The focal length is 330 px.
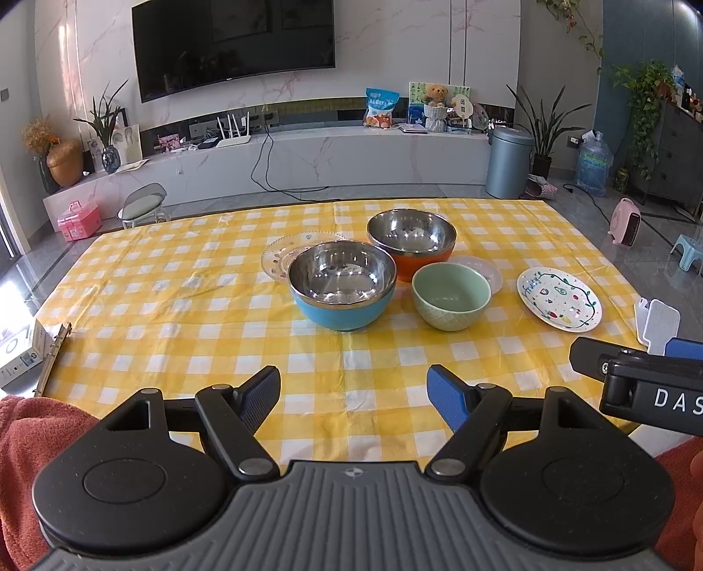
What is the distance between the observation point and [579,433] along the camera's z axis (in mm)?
62

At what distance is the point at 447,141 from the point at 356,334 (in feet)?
5.164

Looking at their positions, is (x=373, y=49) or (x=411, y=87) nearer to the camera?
(x=373, y=49)

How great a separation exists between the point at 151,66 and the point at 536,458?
2158 millimetres

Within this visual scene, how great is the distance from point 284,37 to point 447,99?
96.9 centimetres

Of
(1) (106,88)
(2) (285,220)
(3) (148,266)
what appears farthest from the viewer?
(1) (106,88)

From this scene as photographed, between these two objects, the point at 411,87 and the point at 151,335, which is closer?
the point at 151,335

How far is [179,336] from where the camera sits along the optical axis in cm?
37.6

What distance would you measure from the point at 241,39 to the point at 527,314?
182.6 centimetres

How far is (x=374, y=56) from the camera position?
1458 millimetres

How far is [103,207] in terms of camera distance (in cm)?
162.1

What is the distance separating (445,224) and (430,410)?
0.264 metres

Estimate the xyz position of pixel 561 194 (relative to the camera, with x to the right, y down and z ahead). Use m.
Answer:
(1.335, -0.640, 1.715)

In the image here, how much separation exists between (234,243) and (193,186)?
4.565ft

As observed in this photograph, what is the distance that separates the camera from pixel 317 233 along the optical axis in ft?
1.748

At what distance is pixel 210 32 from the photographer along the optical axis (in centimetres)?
121.2

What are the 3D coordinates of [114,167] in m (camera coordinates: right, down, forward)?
(-1.505, -0.803, 1.553)

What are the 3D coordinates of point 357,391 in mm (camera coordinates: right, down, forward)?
(5, 96, 317)

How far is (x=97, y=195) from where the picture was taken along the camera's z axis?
156.5cm

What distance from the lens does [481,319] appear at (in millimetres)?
389

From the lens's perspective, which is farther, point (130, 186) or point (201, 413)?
point (130, 186)

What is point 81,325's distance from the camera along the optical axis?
390mm

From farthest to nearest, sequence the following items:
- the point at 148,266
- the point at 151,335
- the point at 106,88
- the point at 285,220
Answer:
the point at 106,88 → the point at 285,220 → the point at 148,266 → the point at 151,335
